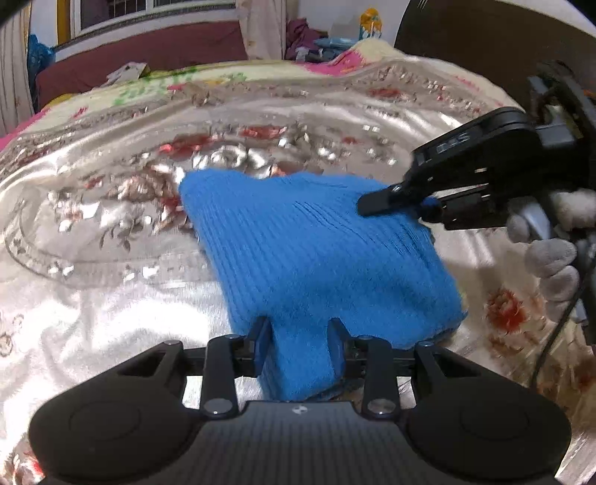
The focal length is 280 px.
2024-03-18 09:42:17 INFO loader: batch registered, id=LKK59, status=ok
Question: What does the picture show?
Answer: A blue ribbed knit garment lies on a shiny floral bedspread, with one black gripper at the bottom and another on the right beside a gloved hand.

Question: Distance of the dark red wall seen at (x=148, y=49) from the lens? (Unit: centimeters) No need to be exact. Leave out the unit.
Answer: 123

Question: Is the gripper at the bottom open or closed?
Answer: It is open.

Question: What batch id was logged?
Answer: The logged batch id is LKK59.

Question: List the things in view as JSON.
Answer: ["blue ribbed knit garment", "shiny floral bedspread", "black gripper at the bottom", "black gripper on the right", "gloved hand", "curtain", "pile of folded cloth"]

